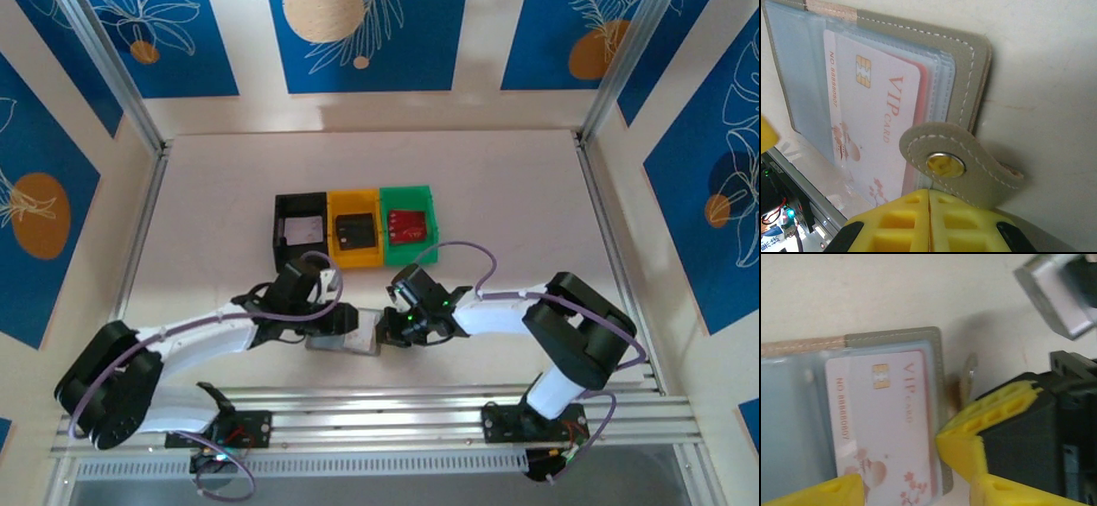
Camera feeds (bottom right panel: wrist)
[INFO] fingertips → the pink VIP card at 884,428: 4.6cm
